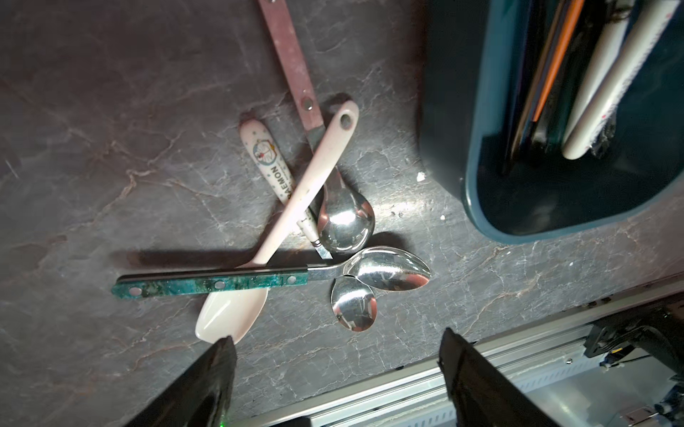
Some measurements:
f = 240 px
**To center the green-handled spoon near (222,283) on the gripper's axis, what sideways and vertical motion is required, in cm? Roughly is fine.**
Aligning the claw with the green-handled spoon near (222,283) in the end effector's frame takes 8 centimeters to the left and 2 centimeters down.

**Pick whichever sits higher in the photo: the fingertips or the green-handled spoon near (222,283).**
The green-handled spoon near (222,283) is higher in the photo.

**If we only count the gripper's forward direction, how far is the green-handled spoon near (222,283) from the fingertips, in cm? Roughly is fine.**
6 centimeters from the fingertips.

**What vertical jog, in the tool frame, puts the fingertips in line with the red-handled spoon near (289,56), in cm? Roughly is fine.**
The gripper's vertical error to the red-handled spoon near (289,56), expressed in its own frame, is 10 centimeters up.

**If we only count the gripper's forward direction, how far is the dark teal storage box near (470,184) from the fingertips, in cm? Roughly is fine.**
4 centimeters from the fingertips.

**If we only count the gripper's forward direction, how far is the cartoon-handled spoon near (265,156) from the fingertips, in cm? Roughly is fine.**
7 centimeters from the fingertips.

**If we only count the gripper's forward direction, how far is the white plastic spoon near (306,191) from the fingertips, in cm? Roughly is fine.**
7 centimeters from the fingertips.

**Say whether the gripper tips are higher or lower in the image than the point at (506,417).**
The gripper tips are higher in the image.

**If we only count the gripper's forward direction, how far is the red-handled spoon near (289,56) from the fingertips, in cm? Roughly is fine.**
8 centimeters from the fingertips.

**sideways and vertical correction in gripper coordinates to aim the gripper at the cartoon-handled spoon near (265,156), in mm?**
Shift 42 millimeters to the left and 53 millimeters up.

